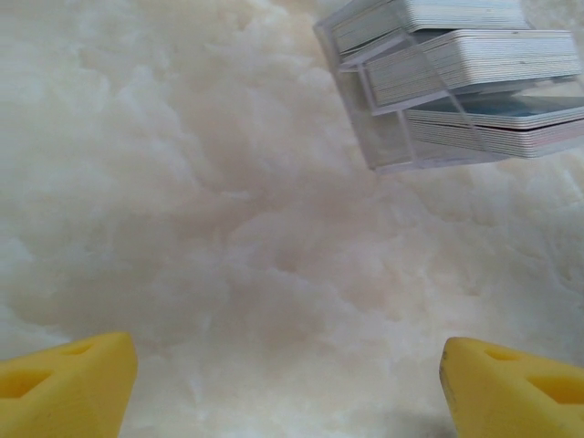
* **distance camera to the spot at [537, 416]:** 2.4 in
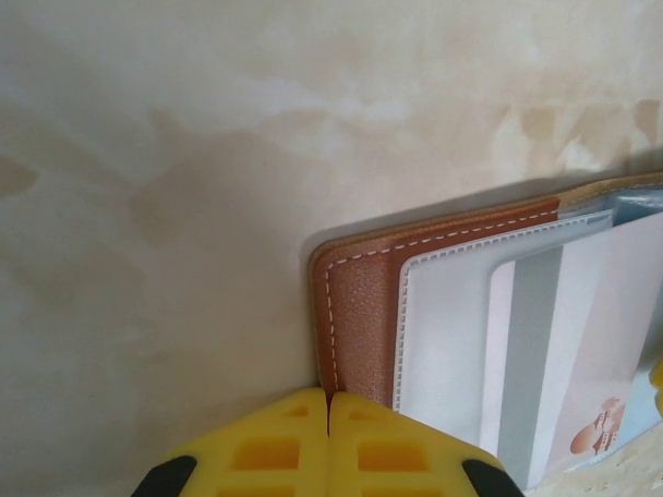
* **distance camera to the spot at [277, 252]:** 2.9 in
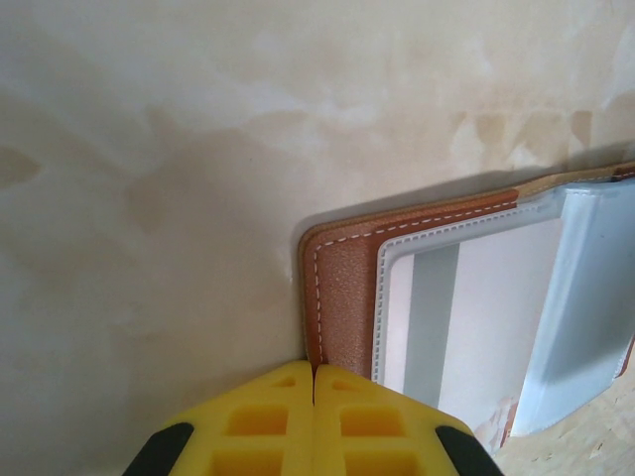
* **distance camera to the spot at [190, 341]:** 3.0 in
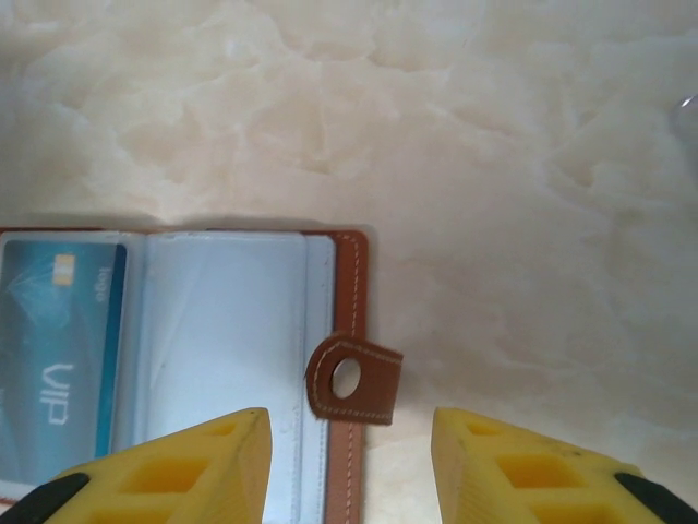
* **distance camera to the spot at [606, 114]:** 5.4 in
